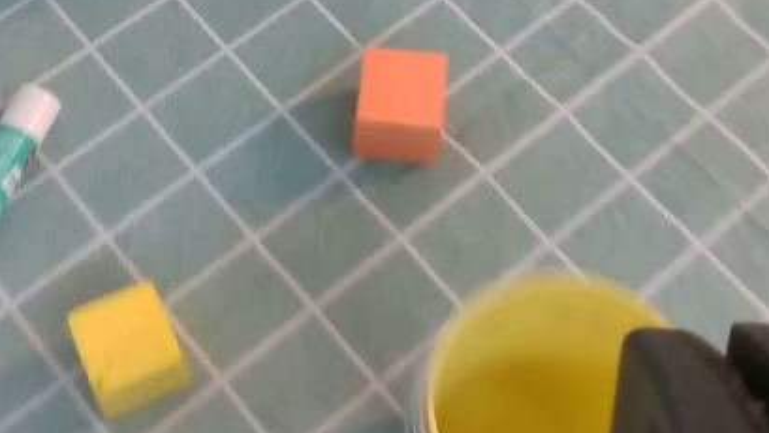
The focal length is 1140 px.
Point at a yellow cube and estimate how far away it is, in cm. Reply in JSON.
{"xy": [128, 349], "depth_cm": 42.4}
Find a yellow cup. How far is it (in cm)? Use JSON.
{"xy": [508, 424], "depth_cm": 43.4}
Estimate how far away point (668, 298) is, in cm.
47.4
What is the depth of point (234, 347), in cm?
46.2
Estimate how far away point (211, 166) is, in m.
0.497
